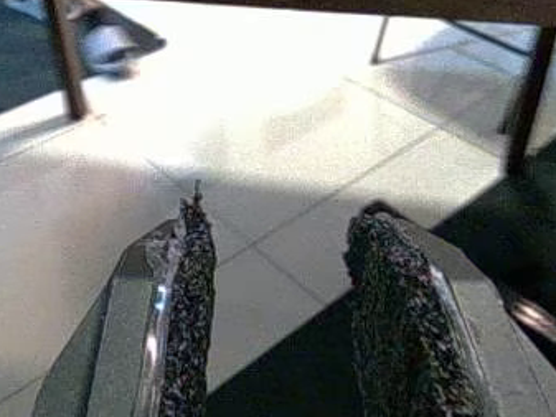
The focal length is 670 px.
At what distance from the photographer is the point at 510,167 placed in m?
1.239

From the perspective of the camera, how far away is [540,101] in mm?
1148

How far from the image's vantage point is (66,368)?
0.079 meters

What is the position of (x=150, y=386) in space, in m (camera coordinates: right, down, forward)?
(-0.014, 0.020, 0.074)

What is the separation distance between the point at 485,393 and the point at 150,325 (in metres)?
0.037

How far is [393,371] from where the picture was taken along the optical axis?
0.289 ft

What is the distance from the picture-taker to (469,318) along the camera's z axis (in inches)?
3.03

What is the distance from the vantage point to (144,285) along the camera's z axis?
3.30 inches

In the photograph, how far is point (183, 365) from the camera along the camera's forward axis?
8.0 cm

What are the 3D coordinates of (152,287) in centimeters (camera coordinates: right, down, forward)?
(-1.6, 1.0, 8.3)

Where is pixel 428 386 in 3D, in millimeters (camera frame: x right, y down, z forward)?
(17, 20, 80)

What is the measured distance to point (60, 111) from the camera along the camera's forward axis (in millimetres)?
1424

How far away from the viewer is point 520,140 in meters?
1.199
